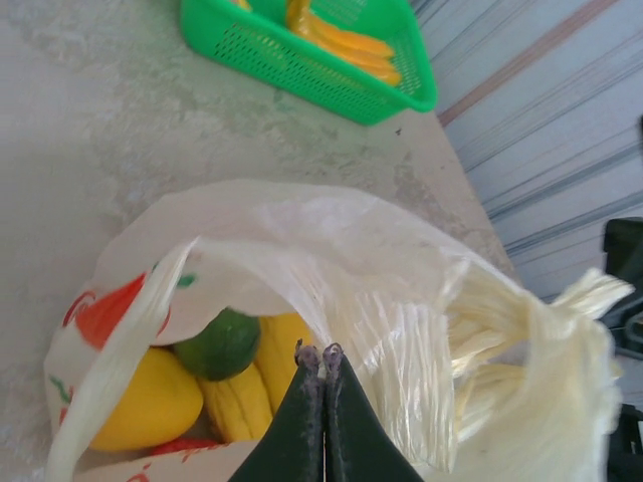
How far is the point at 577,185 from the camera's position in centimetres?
66.4

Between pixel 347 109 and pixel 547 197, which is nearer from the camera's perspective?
pixel 347 109

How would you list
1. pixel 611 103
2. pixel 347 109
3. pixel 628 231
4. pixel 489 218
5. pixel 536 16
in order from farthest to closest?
pixel 489 218, pixel 536 16, pixel 611 103, pixel 347 109, pixel 628 231

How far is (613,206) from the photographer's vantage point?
0.63m

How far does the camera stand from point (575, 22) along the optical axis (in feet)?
2.05

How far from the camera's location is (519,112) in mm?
707

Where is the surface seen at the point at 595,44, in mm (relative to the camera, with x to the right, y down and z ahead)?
(439, -306, 612)

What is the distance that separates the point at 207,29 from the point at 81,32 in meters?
0.12

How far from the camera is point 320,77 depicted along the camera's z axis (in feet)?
1.58

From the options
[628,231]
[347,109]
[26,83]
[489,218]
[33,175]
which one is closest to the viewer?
[628,231]

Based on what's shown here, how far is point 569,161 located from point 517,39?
234 mm

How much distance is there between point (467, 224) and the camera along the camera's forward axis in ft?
2.18

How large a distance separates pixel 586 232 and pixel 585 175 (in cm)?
9.8

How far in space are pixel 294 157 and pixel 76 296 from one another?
286mm

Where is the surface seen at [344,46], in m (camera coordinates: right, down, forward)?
(0.039, -0.279, 0.568)

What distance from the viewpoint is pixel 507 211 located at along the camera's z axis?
2.474ft

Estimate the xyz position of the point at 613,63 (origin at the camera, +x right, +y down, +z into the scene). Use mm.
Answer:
(459, -271, 601)

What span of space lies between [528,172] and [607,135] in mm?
128

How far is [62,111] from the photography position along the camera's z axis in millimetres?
335

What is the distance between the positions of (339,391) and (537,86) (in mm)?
776

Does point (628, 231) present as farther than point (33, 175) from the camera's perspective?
No

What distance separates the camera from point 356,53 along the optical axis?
0.57 meters

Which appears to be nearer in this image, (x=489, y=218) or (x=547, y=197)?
(x=547, y=197)
